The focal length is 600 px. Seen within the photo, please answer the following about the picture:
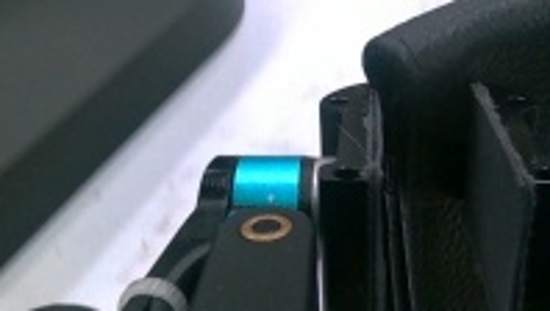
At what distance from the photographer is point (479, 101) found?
0.300 feet

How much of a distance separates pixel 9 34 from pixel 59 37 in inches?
0.97

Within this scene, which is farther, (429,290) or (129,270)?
(129,270)

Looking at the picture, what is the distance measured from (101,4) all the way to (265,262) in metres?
0.268

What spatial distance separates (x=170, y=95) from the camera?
0.244 m

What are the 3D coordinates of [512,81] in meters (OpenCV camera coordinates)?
(0.041, -0.013, 0.099)

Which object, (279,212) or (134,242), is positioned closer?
(279,212)

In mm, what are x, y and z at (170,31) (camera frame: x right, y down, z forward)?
(-38, -47, 233)

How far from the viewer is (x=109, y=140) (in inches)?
8.60

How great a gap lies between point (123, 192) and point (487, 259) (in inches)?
5.83

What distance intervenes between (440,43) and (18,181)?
0.456ft

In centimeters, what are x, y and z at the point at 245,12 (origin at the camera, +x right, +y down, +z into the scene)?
(-1.3, -6.9, 29.1)

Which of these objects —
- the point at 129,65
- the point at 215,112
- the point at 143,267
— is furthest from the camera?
the point at 215,112

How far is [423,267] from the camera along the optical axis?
10.1 cm

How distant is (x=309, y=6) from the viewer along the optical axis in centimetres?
28.9

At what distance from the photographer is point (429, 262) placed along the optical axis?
0.102 meters

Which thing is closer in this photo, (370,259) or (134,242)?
(370,259)

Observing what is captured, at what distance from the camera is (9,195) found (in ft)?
0.610

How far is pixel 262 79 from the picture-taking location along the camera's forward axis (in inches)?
9.87

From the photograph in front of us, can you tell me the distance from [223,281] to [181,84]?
0.191 meters

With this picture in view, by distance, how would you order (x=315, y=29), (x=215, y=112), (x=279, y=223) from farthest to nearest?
(x=315, y=29) → (x=215, y=112) → (x=279, y=223)

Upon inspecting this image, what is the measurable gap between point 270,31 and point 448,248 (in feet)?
0.629

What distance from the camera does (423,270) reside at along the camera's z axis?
0.333ft
